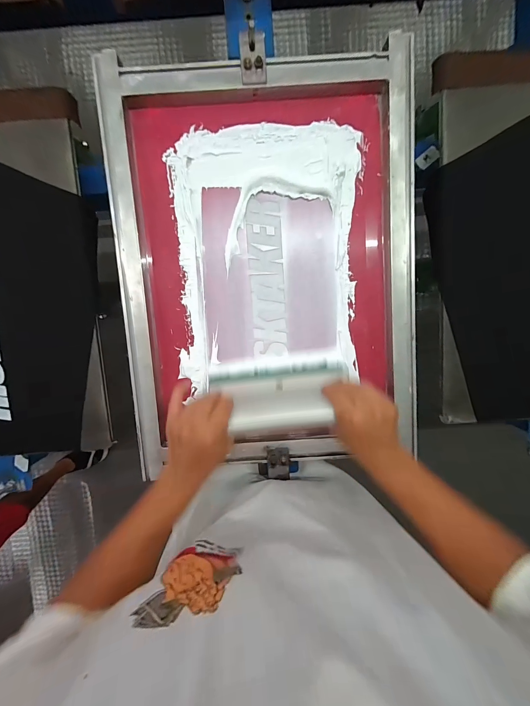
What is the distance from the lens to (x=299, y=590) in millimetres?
198

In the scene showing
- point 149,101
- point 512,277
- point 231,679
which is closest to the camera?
point 231,679

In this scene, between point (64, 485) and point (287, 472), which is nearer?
point (287, 472)

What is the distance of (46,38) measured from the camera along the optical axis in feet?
3.690

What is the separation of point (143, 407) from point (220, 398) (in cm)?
17.6

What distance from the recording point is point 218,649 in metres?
0.159

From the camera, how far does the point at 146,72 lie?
0.381 m

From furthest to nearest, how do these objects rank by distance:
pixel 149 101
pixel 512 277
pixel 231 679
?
pixel 512 277 > pixel 149 101 > pixel 231 679

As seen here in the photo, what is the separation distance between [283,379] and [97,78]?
1.736ft

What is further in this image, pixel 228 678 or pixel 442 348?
pixel 442 348

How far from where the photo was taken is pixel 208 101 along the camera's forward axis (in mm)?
404

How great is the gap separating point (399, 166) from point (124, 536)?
623 mm

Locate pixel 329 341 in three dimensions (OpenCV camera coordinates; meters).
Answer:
(0.113, -0.022, 0.470)

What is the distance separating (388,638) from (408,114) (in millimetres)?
597

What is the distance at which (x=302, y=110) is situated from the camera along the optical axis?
0.416 meters

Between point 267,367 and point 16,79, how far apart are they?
70.91 inches

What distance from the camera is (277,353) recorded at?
47.3 cm

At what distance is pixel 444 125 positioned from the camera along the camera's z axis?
42.2 cm

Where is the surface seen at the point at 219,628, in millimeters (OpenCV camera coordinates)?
(-28, 170, 169)

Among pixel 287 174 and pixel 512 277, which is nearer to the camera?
pixel 287 174

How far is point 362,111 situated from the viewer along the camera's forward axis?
1.362 feet

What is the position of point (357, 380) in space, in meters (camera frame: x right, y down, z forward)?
(0.164, 0.046, 0.480)

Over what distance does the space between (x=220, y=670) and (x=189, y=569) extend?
0.082 meters
